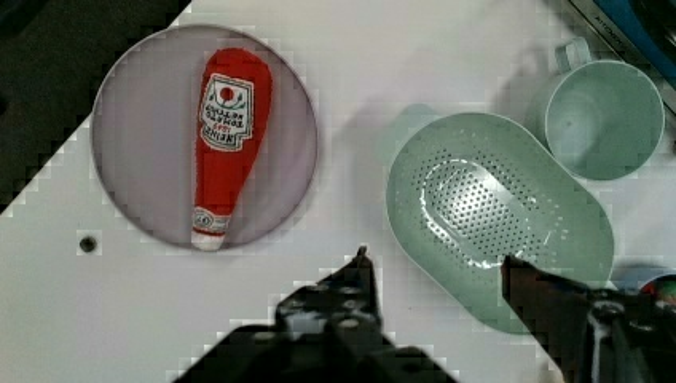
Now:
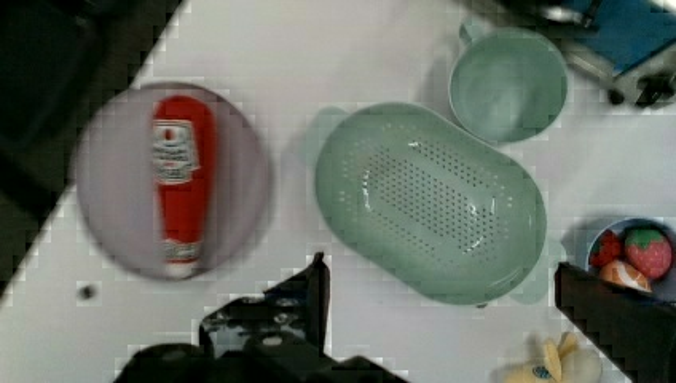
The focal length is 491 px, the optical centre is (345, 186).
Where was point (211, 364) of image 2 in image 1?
on the gripper
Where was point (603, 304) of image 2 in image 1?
on the gripper
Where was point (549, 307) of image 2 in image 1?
[450, 333]
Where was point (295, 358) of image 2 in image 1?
on the gripper
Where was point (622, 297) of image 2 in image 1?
on the gripper
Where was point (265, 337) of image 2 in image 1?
on the gripper
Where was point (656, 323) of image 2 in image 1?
on the gripper
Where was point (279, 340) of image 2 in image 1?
on the gripper
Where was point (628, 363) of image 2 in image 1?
on the gripper
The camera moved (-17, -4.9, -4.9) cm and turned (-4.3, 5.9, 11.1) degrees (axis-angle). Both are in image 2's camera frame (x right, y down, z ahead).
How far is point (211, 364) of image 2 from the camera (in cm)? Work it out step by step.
In image 1: it moves with the camera, so can't triangulate
Estimated depth ~ 9.7 cm
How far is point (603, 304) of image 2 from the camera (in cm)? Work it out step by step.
In image 1: it moves with the camera, so can't triangulate
Estimated depth ~ 14.3 cm
